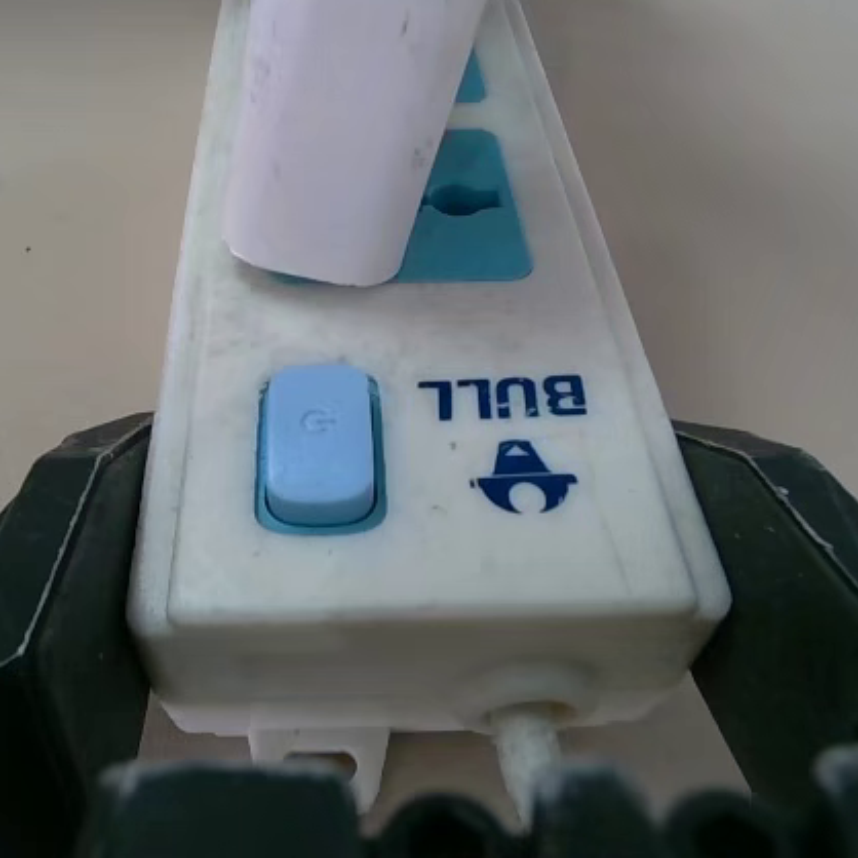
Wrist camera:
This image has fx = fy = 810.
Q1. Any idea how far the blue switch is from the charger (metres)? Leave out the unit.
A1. 0.036

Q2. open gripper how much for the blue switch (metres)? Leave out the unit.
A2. 0.011

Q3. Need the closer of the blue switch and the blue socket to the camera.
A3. blue switch

